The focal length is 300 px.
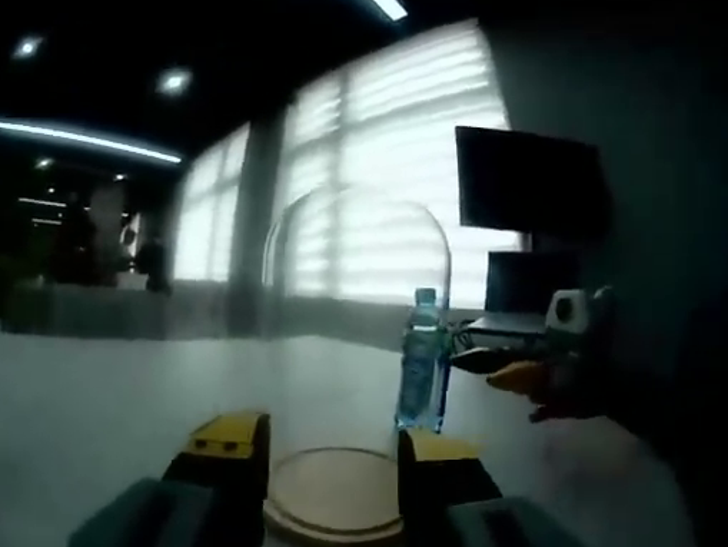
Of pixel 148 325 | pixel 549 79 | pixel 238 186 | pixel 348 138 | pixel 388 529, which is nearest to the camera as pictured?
pixel 388 529

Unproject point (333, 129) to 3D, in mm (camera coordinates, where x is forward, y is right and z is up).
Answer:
(2078, -207, 1076)

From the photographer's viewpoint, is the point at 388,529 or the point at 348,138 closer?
the point at 388,529

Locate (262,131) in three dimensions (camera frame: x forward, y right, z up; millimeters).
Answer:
(2691, -993, 1449)

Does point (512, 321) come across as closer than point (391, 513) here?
No

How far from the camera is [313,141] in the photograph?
2.190 meters

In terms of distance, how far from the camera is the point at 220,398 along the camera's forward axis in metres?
0.444

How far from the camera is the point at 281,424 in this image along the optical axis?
15.22 inches

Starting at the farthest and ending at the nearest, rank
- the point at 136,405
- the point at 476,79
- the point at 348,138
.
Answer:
the point at 348,138 → the point at 476,79 → the point at 136,405

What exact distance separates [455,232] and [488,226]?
55.1cm

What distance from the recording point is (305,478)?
0.773ft

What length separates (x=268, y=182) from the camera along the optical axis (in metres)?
2.454

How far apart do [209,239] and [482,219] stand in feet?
9.438

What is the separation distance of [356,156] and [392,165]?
1.010 ft

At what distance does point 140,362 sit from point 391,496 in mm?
633

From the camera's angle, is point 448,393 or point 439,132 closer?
point 448,393

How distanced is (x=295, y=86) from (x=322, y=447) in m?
3.052

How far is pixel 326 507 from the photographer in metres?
0.195

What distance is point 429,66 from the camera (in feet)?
5.366

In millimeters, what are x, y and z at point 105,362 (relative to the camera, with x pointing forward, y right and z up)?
(472, -579, -196)

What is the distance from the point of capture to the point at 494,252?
3.430 ft

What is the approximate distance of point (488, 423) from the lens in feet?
1.393

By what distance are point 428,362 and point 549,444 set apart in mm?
231
